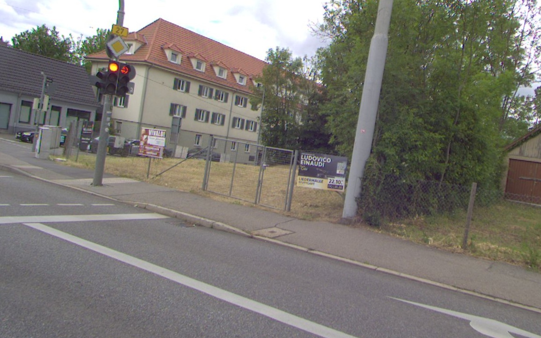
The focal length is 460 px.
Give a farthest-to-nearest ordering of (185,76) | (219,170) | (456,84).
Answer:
(185,76), (219,170), (456,84)

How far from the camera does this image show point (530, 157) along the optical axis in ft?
70.2

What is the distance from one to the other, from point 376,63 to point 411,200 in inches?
149

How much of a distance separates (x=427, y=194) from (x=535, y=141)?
12591 mm

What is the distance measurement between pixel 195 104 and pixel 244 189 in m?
43.1

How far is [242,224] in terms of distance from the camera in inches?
370

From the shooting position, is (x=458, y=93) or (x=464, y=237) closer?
(x=464, y=237)

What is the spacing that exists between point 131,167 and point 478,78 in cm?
1309

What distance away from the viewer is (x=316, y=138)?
153 ft

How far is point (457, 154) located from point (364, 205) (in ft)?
15.8

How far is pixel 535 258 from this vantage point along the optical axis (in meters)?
7.98

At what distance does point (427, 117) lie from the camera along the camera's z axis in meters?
11.8

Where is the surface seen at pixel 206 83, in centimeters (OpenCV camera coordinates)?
(-761, -1009, 5773)

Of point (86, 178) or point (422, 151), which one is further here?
point (86, 178)

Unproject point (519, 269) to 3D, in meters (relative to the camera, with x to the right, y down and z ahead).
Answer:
(4.38, 1.71, 7.74)

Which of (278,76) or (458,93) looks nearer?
(458,93)

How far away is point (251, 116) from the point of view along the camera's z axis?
6553 cm

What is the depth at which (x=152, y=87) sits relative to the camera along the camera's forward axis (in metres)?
51.9

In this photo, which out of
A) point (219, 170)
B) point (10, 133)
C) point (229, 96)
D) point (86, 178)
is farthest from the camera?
point (229, 96)

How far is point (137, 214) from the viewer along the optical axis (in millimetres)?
9634

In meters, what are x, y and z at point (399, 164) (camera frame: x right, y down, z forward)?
(3.08, -0.10, 10.76)

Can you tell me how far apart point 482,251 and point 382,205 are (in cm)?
281

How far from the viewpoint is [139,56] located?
5192 centimetres
